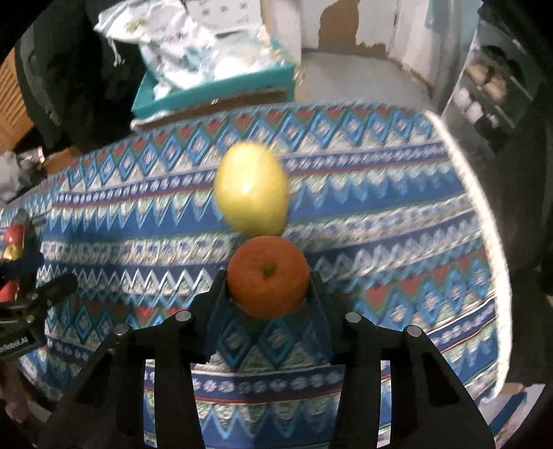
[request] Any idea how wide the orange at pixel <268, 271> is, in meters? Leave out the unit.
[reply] 0.041
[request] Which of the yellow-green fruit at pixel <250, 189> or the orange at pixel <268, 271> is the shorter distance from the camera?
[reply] orange
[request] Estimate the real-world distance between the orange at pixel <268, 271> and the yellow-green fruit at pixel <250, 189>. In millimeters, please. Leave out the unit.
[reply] 72
